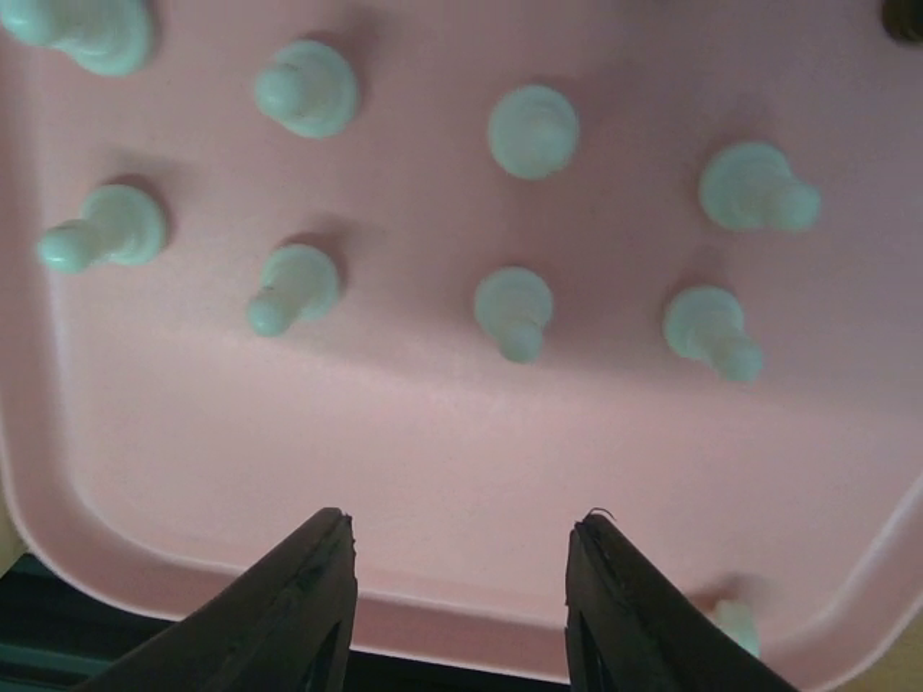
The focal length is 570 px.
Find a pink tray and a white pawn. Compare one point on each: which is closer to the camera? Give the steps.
Pink tray: at (175, 438), depth ≈ 13.6 cm
White pawn: at (120, 229), depth ≈ 10.6 cm
Comparison: 10.6 < 13.6
Answer: white pawn
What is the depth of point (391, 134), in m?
0.105
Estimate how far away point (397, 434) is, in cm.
13.3
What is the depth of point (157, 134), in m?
0.106
